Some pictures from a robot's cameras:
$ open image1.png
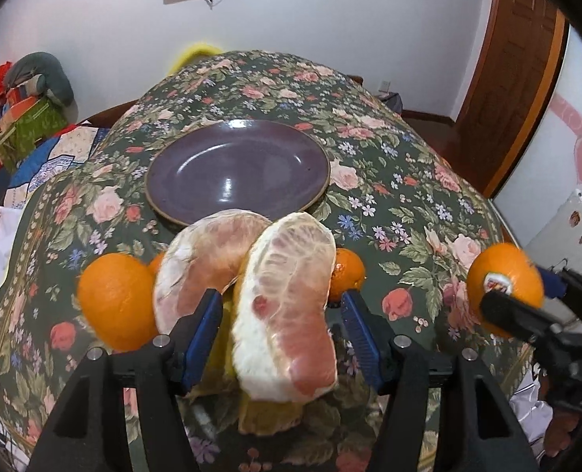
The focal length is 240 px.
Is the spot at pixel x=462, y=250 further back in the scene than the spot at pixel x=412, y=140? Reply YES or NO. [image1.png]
NO.
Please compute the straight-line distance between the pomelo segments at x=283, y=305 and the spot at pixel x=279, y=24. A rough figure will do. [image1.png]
~1.52 m.
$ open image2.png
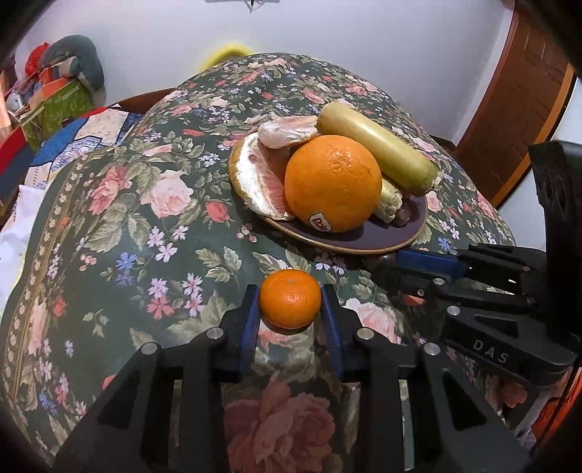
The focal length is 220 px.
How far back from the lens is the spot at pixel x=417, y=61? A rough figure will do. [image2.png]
~1.08 m.
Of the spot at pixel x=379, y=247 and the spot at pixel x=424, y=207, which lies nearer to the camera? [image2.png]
The spot at pixel x=379, y=247.
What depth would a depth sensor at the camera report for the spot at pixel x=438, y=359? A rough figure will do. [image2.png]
~0.06 m.
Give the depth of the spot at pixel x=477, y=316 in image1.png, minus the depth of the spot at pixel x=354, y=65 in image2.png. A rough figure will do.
-1.04 m.
